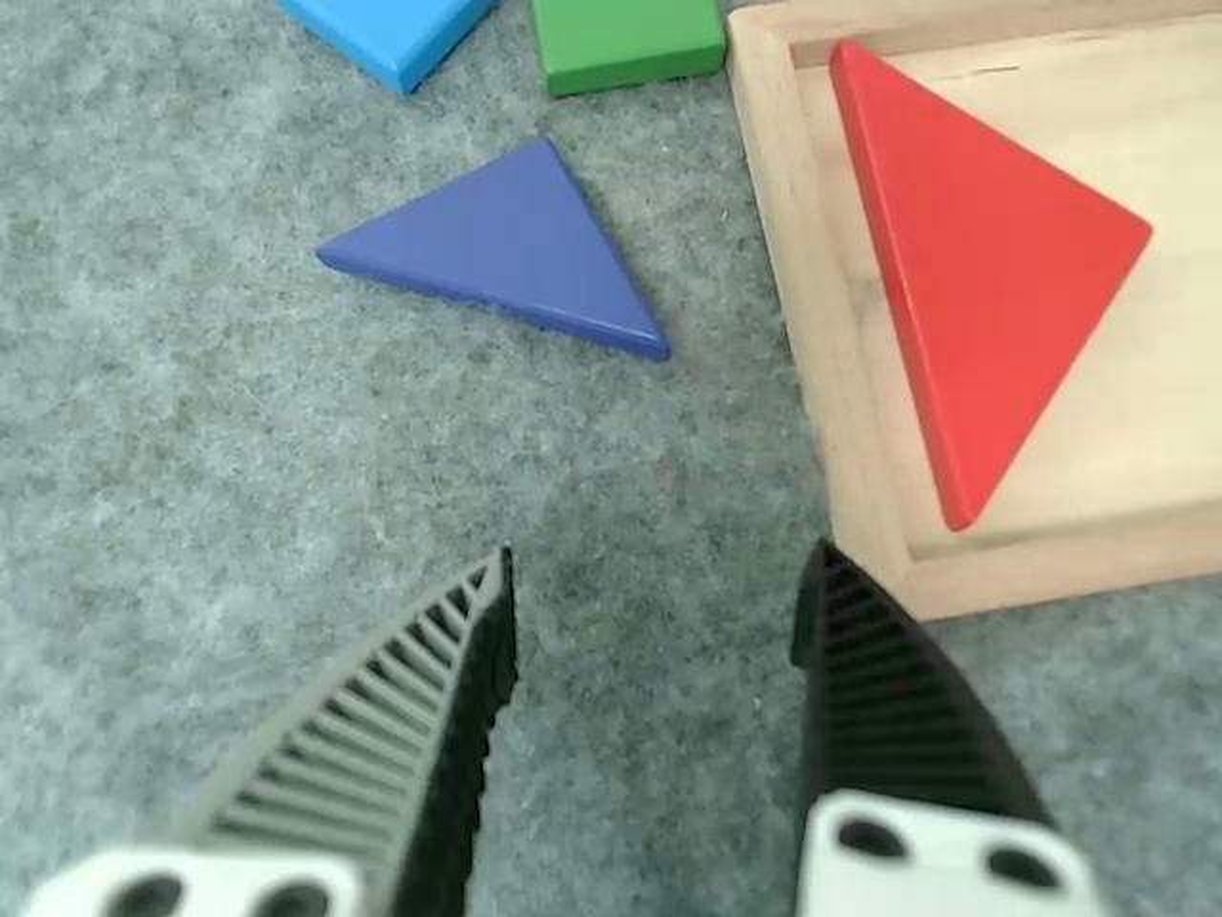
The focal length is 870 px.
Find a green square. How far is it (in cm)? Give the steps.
Pixel: (621, 39)
Opposite edges: (539, 48), (726, 48)
Apparent span = 726 - 539 = 187 px
Actual span ≈ 3.0 cm
Distance from the camera = focal length × actual span / apparent span = 870 × 3.0 / 187 = 14.0 cm
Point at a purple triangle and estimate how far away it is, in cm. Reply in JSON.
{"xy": [506, 251], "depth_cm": 12.8}
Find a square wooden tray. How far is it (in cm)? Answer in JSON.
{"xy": [812, 365], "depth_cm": 12.3}
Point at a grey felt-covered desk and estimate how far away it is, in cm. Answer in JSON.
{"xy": [231, 480], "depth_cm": 12.4}
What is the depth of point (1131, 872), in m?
0.111
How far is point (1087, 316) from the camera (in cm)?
12.6
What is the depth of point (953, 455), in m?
0.120
